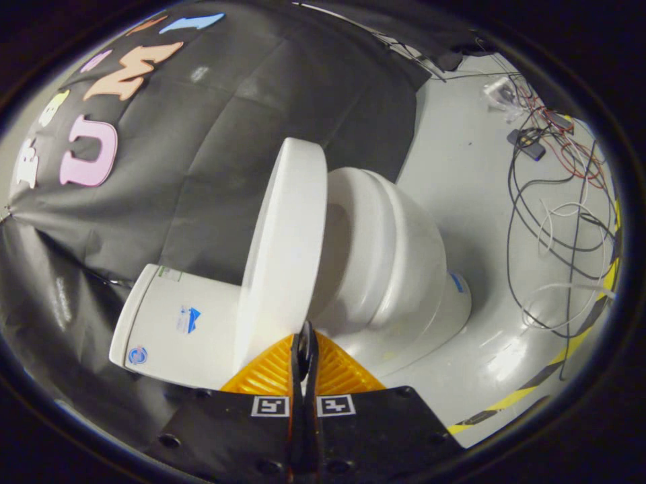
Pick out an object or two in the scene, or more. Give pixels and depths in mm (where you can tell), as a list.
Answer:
- floor (463,154): 525 mm
- seat ring (365,202)
- bowl (402,269): 168 mm
- tank (173,323): 361 mm

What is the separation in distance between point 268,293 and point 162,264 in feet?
2.515

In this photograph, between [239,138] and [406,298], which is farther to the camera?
[239,138]

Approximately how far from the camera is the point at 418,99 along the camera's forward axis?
775 mm

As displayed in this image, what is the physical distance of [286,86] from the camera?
518 millimetres

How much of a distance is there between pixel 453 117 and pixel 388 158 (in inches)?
13.52

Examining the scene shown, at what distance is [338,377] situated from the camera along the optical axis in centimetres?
8.6

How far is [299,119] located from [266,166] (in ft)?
0.665

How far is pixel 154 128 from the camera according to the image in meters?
0.444

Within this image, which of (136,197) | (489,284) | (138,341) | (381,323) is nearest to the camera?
(381,323)

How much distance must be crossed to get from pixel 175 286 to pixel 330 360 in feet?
1.640

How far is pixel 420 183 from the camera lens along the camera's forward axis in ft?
2.206

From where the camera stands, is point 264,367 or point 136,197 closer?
point 264,367

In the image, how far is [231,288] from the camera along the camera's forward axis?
0.530 meters

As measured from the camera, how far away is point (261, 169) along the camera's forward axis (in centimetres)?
62.7

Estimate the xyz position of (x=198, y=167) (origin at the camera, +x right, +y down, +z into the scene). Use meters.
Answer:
(-0.373, -0.267, 0.562)

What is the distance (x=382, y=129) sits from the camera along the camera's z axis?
0.685 m

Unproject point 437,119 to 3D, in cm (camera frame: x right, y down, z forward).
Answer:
(46.1, -56.0, 65.6)
